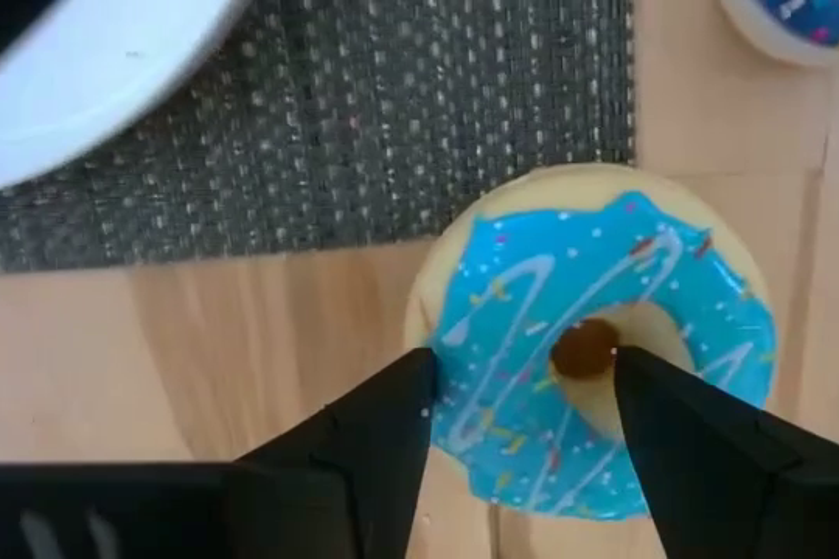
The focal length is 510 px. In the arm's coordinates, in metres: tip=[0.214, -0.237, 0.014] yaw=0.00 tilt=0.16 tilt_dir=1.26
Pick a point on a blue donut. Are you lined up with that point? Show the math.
Blue donut: at (553, 264)
Where the gripper would land: (530, 372)
Gap right in the picture ~ 0.003 m
Gap up in the picture ~ 0.025 m
Picture right, in the arm's axes = (cos(yaw), sin(yaw)) = (cos(0.00), sin(0.00)) = (1.000, 0.000)
Picture up, in the arm's axes = (-sin(yaw), cos(yaw)) = (0.000, 1.000)
Move = gap right * picture right + gap up * picture up = 0.003 * (1.000, 0.000) + 0.025 * (0.000, 1.000) = (0.003, 0.025) m
Goal = tip + move = (0.214, -0.237) + (0.003, 0.025) = (0.217, -0.212) m
Length of the move = sqrt(0.003**2 + 0.025**2) = 0.025 m
Lined up (within 0.02 m)? 0.025 >= 0.02, so no
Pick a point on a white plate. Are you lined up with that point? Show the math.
White plate: at (101, 56)
Where the gripper would land: (530, 372)
Gap right in the picture ~ -0.085 m
Gap up in the picture ~ 0.065 m
Picture right, in the arm's axes = (cos(yaw), sin(yaw)) = (cos(0.00), sin(0.00)) = (1.000, 0.000)
Picture up, in the arm's axes = (-sin(yaw), cos(yaw)) = (0.000, 1.000)
Move = gap right * picture right + gap up * picture up = -0.085 * (1.000, 0.000) + 0.065 * (0.000, 1.000) = (-0.085, 0.065) m
Goal = tip + move = (0.214, -0.237) + (-0.085, 0.065) = (0.129, -0.172) m
Length of the move = sqrt((-0.085)**2 + 0.065**2) = 0.107 m
Lined up (within 0.02 m)? 0.107 >= 0.02, so no
